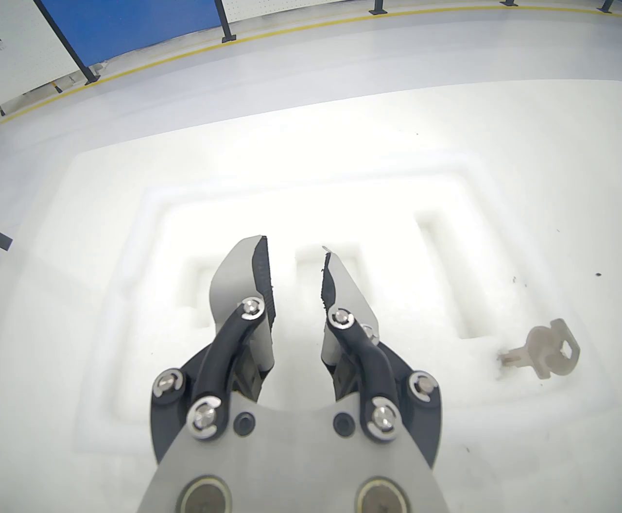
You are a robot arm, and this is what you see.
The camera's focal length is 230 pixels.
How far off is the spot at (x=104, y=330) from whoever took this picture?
190 mm
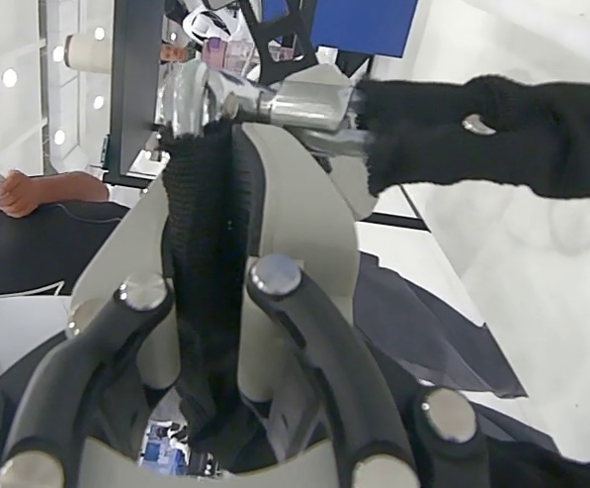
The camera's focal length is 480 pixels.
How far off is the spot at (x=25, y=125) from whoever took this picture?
4840 mm
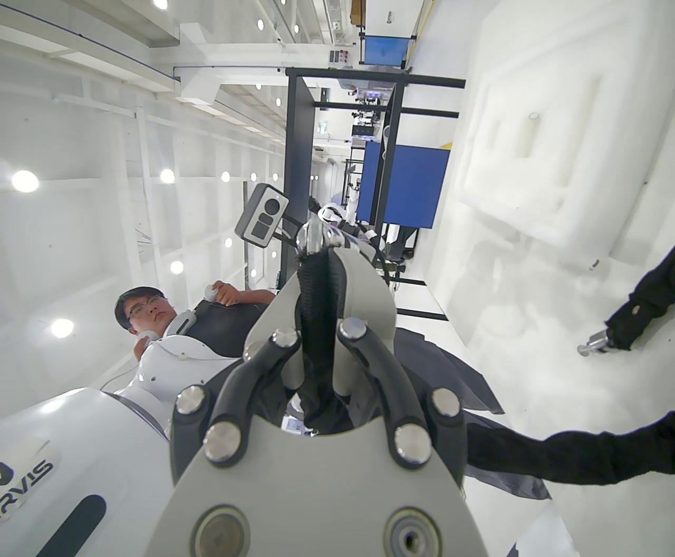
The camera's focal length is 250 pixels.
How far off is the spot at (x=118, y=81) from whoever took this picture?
2686 mm
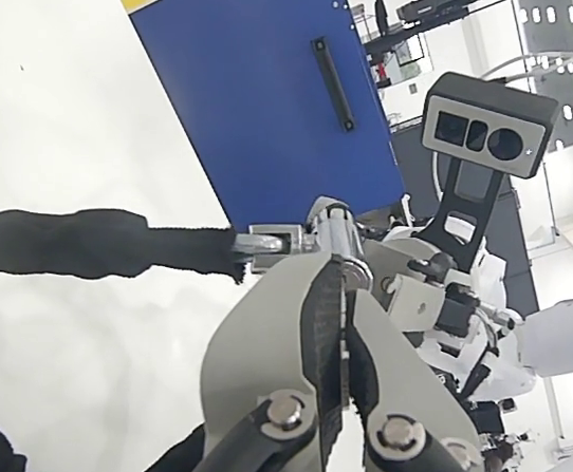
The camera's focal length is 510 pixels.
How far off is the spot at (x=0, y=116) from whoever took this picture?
342 mm
